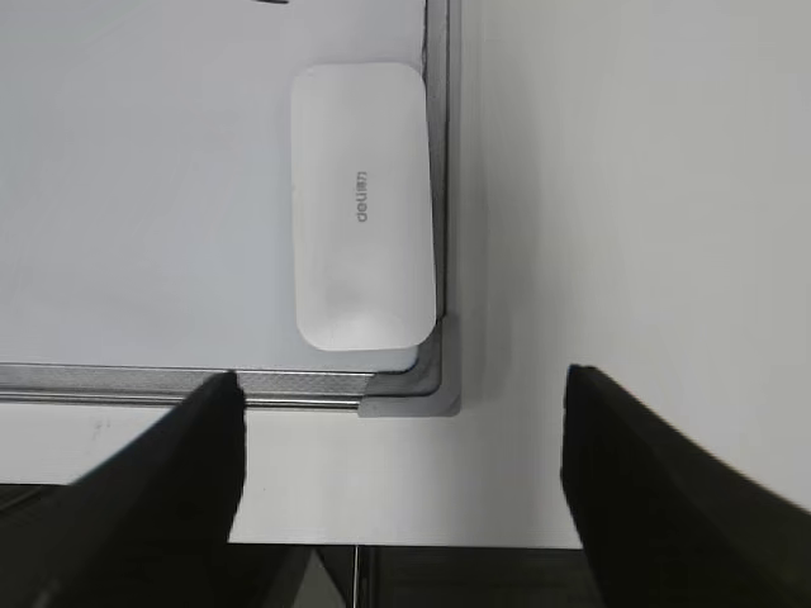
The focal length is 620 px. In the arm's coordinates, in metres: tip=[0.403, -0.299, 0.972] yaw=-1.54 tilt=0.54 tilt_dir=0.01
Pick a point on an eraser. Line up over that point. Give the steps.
Eraser: pixel (361, 210)
Spot straight below the gripper: (391, 376)
Gap right in the image ≈ -0.015 m
Gap up in the image ≈ 0.077 m
Image right, in the arm's axes = (cos(yaw), sin(yaw)) = (cos(-1.54), sin(-1.54)) = (0.031, -1.000)
Image up, in the arm's axes = (-sin(yaw), cos(yaw)) = (1.000, 0.031)
Move = gap right × image right + gap up × image up = -0.015 × (0.031, -1.000) + 0.077 × (1.000, 0.031) = (0.077, 0.017) m
Goal = tip + move = (0.403, -0.299) + (0.077, 0.017) = (0.480, -0.282) m
Distance to move = √(0.077² + 0.017²) = 0.079 m
Lined up already (within 0.02 m)? 0.079 ≥ 0.02, so no
